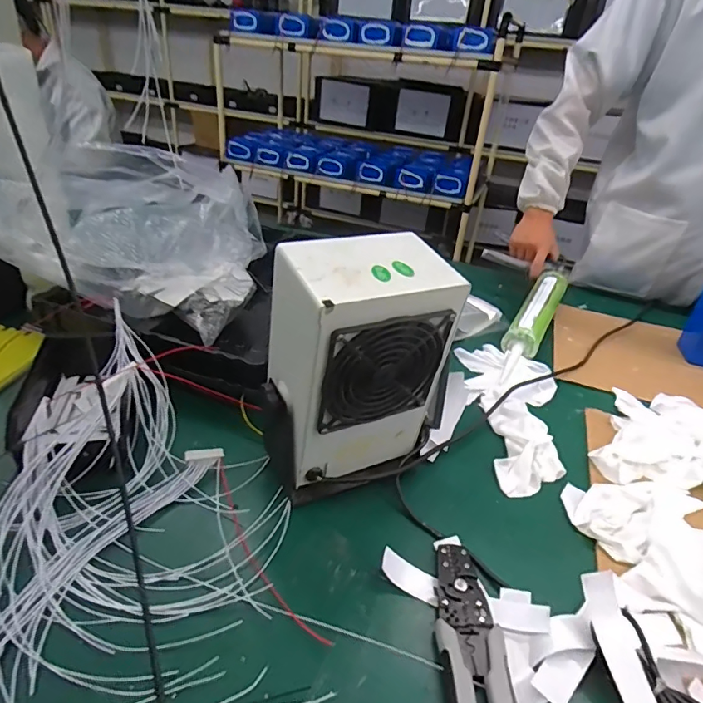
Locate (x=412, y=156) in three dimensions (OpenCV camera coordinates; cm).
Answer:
(28.8, -92.0, 228.7)

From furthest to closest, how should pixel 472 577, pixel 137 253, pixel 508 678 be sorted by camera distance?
pixel 137 253
pixel 472 577
pixel 508 678

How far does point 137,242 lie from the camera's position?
57.7 cm

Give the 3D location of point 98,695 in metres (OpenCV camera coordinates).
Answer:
(-0.172, 0.233, 0.329)

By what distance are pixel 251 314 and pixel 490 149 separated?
6.139ft

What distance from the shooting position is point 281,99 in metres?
2.548

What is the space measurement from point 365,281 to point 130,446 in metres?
0.300

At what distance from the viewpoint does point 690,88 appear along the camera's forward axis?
2.609ft

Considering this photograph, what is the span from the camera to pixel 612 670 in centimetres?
35.9

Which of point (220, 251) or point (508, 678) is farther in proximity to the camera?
point (220, 251)

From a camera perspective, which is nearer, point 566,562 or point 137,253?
point 566,562

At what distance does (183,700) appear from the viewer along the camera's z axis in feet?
1.085

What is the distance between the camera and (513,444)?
1.909ft

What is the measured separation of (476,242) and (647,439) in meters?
1.914

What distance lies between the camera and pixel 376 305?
0.374 metres

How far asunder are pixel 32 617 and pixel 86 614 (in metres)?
0.036

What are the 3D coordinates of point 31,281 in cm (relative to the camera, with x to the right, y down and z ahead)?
(-45.1, -9.9, 68.2)

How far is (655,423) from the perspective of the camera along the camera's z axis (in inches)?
23.83

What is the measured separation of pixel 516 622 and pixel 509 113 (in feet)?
7.435

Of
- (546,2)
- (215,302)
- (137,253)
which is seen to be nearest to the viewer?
(137,253)

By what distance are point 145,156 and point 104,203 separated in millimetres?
156

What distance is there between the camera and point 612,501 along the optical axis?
0.505m
